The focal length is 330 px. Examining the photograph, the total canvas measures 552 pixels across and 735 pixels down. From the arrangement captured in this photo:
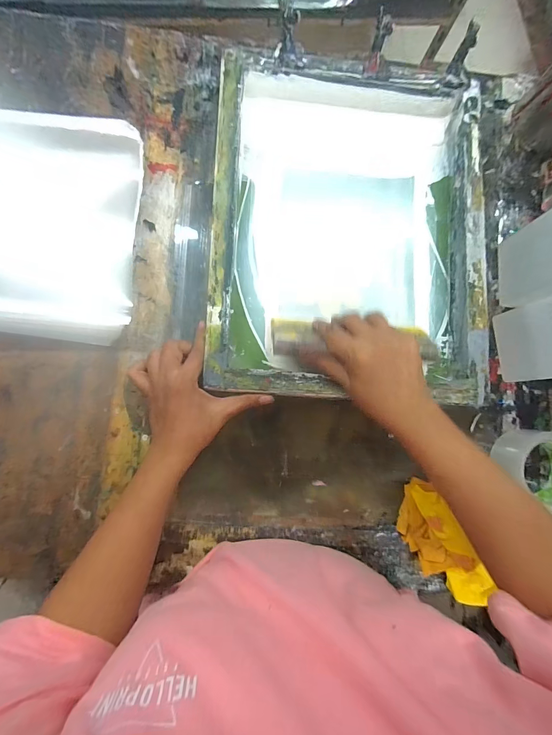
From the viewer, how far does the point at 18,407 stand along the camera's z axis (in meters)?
0.412

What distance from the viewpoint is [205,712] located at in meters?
0.192

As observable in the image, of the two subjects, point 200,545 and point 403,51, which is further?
point 403,51

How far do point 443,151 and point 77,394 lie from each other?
60.5 cm

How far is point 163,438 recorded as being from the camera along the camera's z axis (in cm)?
37.5

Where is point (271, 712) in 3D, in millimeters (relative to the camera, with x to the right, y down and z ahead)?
(-3, 200, 192)

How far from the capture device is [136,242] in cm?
44.1

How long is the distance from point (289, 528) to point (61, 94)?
2.181 feet

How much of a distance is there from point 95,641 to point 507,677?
0.338m

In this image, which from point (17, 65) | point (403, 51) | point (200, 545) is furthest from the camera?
point (403, 51)

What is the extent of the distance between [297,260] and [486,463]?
0.332 meters

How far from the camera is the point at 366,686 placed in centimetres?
20.1

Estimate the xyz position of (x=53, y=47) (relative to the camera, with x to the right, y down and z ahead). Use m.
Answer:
(-0.313, -0.451, 0.465)

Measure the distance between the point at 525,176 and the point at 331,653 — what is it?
2.087 ft

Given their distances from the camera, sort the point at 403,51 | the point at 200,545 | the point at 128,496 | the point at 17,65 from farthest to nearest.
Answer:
1. the point at 403,51
2. the point at 17,65
3. the point at 200,545
4. the point at 128,496

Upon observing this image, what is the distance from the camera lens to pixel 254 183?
0.458 meters

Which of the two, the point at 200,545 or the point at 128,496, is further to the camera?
the point at 200,545

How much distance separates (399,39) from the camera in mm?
1047

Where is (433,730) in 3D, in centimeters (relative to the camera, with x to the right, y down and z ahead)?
(8.5, 19.6, 17.8)

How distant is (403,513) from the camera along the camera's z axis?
1.381 feet

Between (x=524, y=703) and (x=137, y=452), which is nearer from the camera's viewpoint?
(x=524, y=703)

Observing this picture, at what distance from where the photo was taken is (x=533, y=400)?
17.93 inches

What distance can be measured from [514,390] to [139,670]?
1.683 feet
